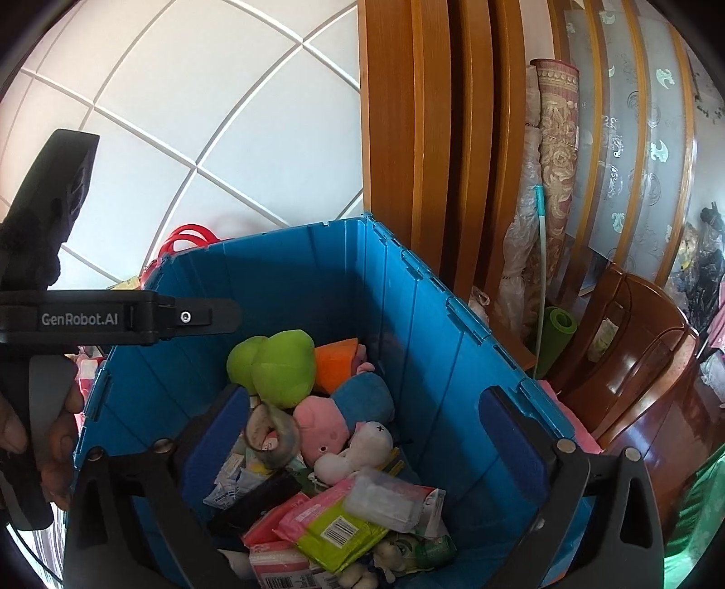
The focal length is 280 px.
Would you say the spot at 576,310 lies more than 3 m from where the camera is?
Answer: No.
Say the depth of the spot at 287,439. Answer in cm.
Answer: 34.7 cm from the camera.
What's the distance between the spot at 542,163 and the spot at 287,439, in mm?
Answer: 1076 mm or so.
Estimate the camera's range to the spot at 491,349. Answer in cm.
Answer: It's roughly 21.9 cm from the lens.
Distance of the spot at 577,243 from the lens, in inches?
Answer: Around 36.7 in.
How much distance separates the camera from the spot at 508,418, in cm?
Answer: Looks like 8.4 cm.
